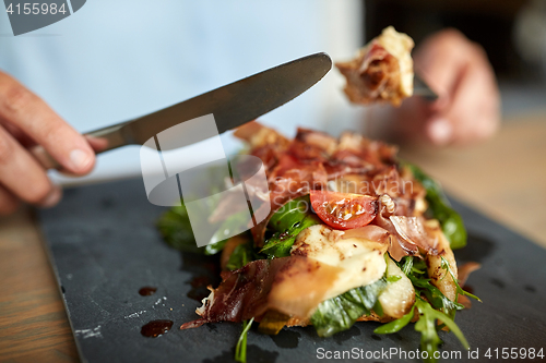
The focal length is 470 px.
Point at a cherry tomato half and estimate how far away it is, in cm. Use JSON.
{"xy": [344, 208], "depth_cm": 21.0}
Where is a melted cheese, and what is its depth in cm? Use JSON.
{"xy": [343, 256], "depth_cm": 19.3}
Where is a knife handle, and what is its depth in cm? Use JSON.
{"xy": [101, 140], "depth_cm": 25.1}
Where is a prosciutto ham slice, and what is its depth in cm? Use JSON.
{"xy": [268, 290], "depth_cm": 19.5}
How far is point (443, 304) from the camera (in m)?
0.201
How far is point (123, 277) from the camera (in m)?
0.236
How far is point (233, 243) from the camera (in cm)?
24.1
